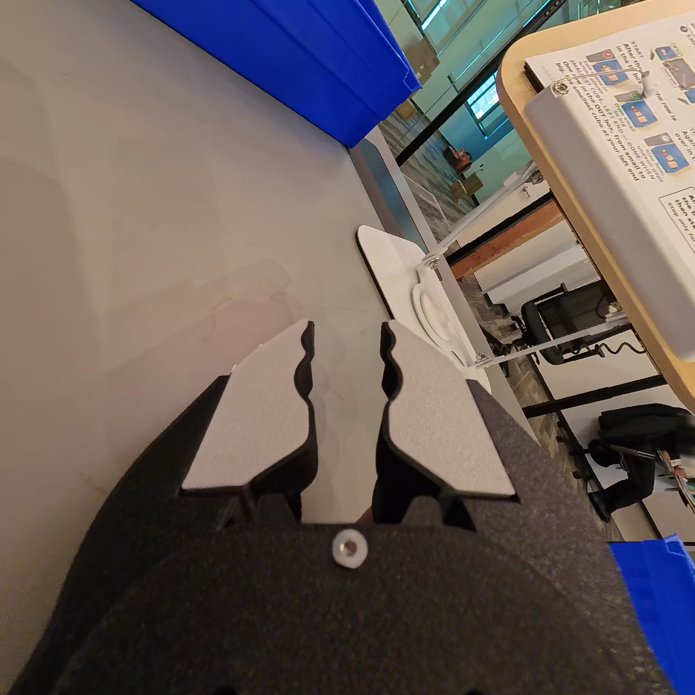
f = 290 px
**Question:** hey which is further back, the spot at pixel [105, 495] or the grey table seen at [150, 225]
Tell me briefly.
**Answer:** The grey table seen at [150, 225] is further.

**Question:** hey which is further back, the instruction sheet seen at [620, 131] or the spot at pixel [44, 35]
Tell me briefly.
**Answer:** Looks like the instruction sheet seen at [620, 131].

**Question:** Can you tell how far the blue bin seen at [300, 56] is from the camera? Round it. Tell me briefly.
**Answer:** Looks like 10 in.

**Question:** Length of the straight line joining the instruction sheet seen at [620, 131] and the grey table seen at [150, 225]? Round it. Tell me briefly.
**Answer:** 13 in or so.

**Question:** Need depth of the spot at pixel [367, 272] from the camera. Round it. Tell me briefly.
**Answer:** The depth is 11 in.

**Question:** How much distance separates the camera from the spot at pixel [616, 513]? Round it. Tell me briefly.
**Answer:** Around 141 in.

